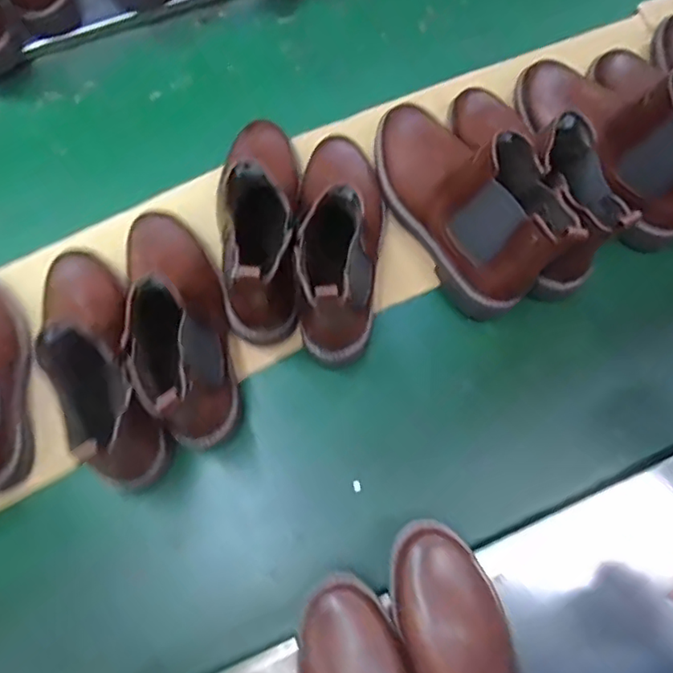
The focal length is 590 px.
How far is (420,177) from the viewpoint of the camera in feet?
2.153

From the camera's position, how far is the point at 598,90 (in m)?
0.676

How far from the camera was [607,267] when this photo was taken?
679 mm

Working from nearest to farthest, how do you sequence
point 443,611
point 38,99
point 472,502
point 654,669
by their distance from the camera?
point 443,611
point 654,669
point 472,502
point 38,99

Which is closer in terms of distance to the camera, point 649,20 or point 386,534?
point 386,534

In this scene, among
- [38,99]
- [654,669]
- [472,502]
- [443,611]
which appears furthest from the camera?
[38,99]

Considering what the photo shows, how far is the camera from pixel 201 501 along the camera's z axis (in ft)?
1.968

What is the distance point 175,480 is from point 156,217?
0.937 feet

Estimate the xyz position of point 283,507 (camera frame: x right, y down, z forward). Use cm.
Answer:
(-5.5, 17.6, 60.5)

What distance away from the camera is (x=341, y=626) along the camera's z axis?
0.495 meters

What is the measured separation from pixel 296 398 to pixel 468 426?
193mm

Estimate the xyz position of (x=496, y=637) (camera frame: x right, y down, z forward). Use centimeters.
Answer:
(13.3, 24.9, 48.6)

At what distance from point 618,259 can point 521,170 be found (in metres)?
0.218

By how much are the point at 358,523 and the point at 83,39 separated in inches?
27.40

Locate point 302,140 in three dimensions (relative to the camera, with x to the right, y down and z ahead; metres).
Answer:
(-0.041, -0.236, 0.709)

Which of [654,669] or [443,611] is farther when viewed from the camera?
[654,669]

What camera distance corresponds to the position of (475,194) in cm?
56.4

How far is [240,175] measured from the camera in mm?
531

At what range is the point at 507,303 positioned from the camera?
610 millimetres

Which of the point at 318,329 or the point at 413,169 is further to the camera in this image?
the point at 413,169

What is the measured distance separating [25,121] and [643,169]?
2.489ft

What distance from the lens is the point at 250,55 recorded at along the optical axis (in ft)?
2.530

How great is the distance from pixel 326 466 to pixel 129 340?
252 millimetres
